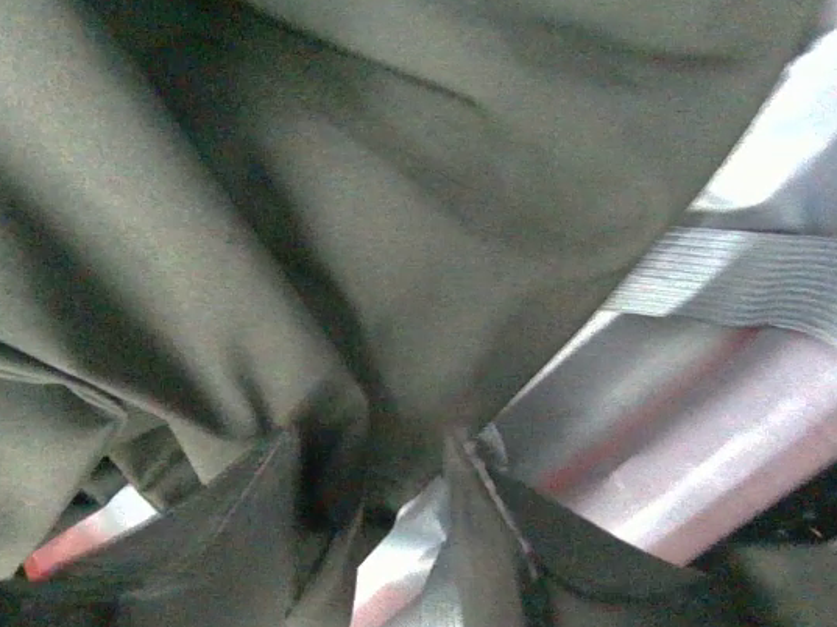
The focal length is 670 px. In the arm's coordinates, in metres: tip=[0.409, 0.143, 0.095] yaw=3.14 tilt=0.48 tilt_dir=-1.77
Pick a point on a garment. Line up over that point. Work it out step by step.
Garment: pixel (212, 216)
Going straight down, the gripper lands at: (351, 440)
Gap right in the picture ≈ -0.025 m
Gap up in the picture ≈ 0.051 m
Picture right, in the arm's axes = (cos(yaw), sin(yaw)) = (cos(3.14), sin(3.14)) = (-1.000, 0.002)
Picture up, in the arm's axes = (-sin(yaw), cos(yaw)) = (-0.002, -1.000)
Move = gap right · picture right + gap up · picture up = -0.025 · (-1.000, 0.002) + 0.051 · (-0.002, -1.000) = (0.025, -0.051) m
New position = tip + move = (0.409, 0.143) + (0.025, -0.051) = (0.434, 0.092) m
Length of the move = √(0.025² + (-0.051)²) = 0.057 m
Lined up before moving (within 0.02 m)? 0.057 ≥ 0.02, so no
